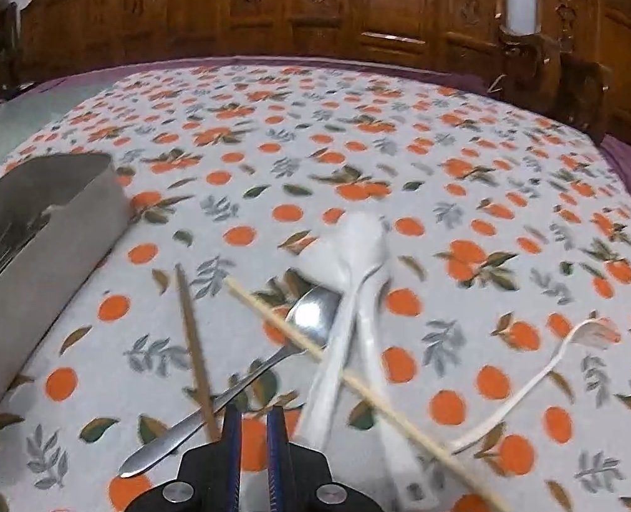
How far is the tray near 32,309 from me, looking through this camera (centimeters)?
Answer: I'd estimate 17.2 cm.
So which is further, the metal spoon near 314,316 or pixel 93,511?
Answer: The metal spoon near 314,316 is the farther one.
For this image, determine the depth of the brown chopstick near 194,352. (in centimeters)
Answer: Roughly 18.3 cm.
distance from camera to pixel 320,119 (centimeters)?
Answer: Pixel 320,119 sits about 41.4 cm away.
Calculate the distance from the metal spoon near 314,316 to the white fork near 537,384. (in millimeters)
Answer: About 129 mm.
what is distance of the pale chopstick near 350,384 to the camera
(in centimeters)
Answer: Roughly 17.3 cm.
